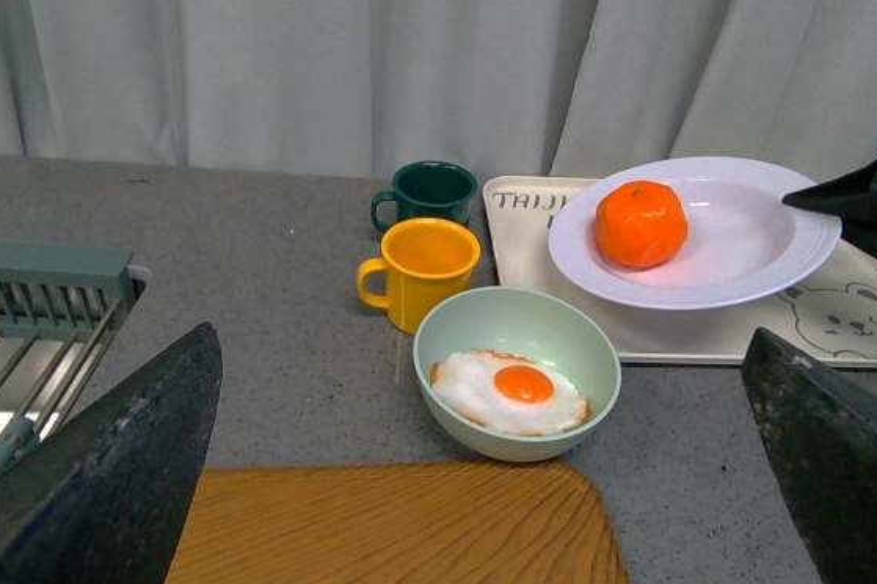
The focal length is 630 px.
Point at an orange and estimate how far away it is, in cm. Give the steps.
Location: (642, 226)
Edges: (595, 224), (687, 224)
Apparent span = 687 − 595 = 92 px
Physical span ≈ 7.2 cm
Depth = focal length × physical span ÷ apparent span = 630 × 7.2 ÷ 92 = 49.3 cm
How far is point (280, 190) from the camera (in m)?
0.679
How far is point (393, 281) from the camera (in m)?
0.476
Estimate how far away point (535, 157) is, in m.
0.677
